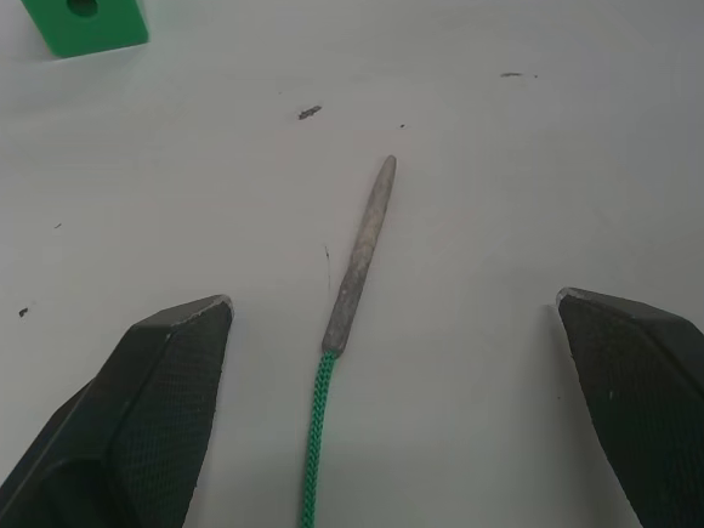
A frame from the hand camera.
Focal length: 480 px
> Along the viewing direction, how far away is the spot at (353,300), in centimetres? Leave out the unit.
10.2
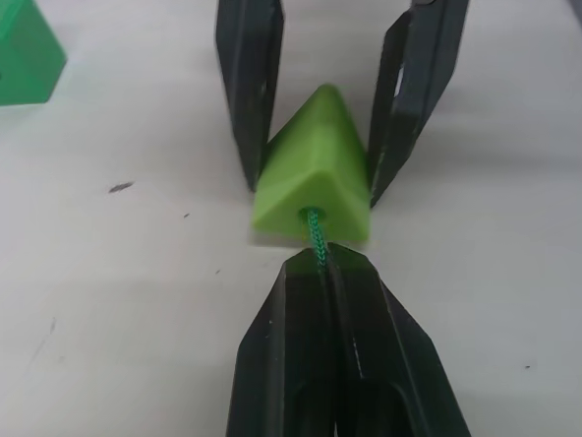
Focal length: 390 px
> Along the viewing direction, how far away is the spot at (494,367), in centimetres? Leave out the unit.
9.2
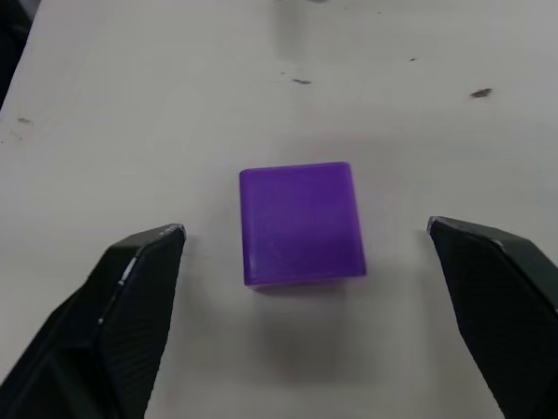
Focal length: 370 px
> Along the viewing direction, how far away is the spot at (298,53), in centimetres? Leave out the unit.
12.9
